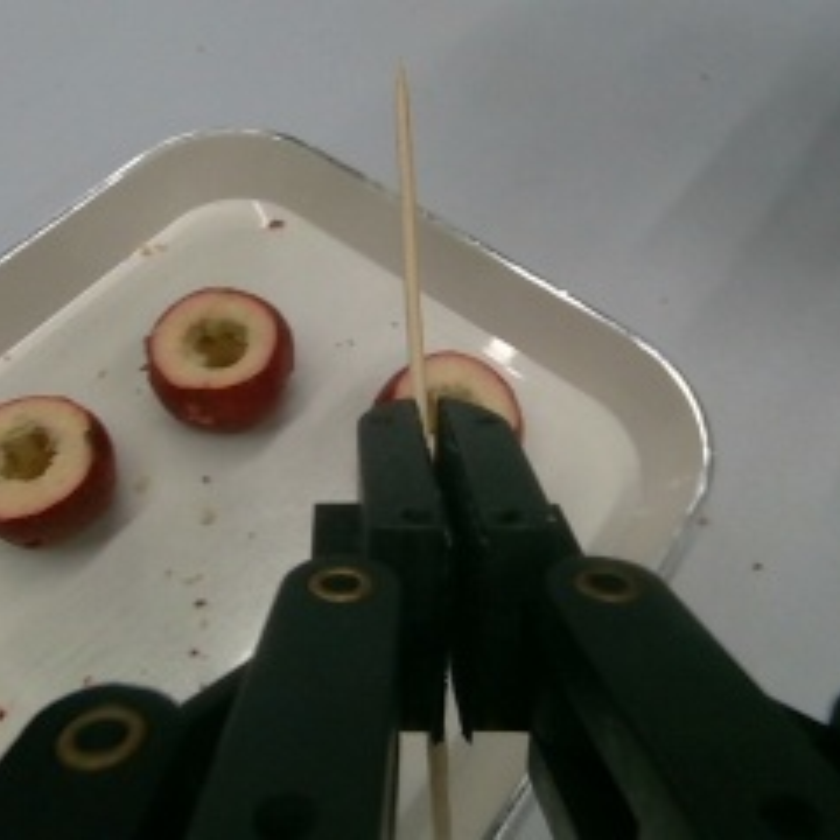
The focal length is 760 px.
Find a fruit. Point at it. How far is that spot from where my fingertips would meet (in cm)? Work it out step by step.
Where the fingertips would meet: pixel (411, 470), depth ~ 11.4 cm
Fruit: pixel (33, 453), depth ~ 15.0 cm
Ahead = object depth - fingertip depth = 15.0 - 11.4 = 3.6 cm
Right of the fingertips ~ -7.2 cm
Down from the fingertips ~ -0.1 cm
Distance = sqrt(ahead**2 + right**2 + down**2) = sqrt(3.6**2 + (-7.2)**2 + (-0.1)**2) = 8.1 cm
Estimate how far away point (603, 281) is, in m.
0.20
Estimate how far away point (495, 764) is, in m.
0.13
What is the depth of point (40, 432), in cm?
14.9
